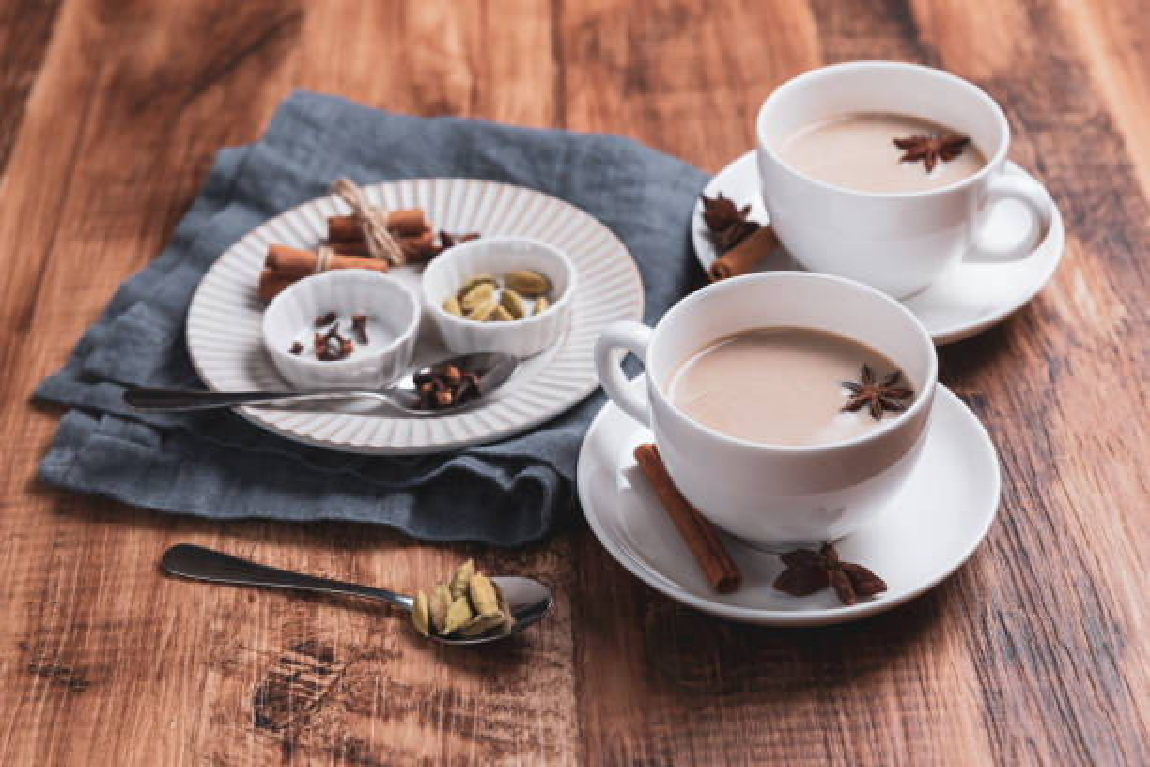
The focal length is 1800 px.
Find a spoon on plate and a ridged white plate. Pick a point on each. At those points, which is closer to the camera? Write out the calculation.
Spoon on plate: pixel (391, 393), depth ≈ 69.5 cm
Ridged white plate: pixel (451, 213), depth ≈ 78.5 cm
Compare the depths: 69.5 < 78.5
Answer: spoon on plate
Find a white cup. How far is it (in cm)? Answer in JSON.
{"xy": [765, 469], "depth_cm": 57.7}
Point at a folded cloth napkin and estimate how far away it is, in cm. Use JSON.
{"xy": [318, 476], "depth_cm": 67.7}
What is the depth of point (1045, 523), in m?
0.646
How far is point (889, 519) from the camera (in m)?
0.623
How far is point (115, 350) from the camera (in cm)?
72.9
